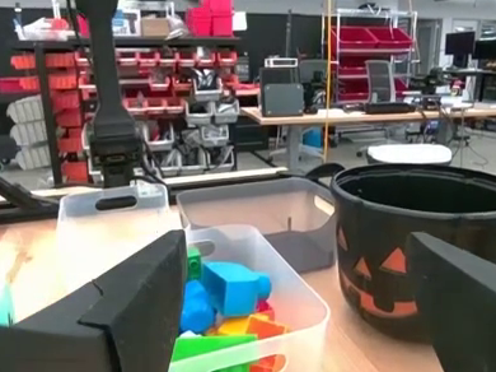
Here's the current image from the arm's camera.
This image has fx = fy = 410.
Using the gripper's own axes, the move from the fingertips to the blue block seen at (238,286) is 3.0 cm to the left, 14.5 cm down and 19.1 cm forward.
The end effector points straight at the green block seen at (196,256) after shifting 7.0 cm to the left and 14.1 cm down.
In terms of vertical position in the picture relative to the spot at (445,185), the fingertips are further down.
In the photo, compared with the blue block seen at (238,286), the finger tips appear higher.
